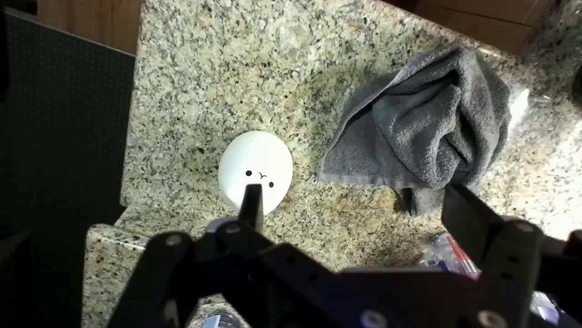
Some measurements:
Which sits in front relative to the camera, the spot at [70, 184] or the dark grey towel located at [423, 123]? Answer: The dark grey towel located at [423, 123]
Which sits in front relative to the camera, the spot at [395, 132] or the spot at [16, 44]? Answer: The spot at [395, 132]
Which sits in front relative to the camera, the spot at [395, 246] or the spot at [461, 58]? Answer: The spot at [461, 58]
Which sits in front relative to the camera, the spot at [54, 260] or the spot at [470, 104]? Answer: The spot at [470, 104]
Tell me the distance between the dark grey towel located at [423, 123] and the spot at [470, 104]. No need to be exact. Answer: 7 cm
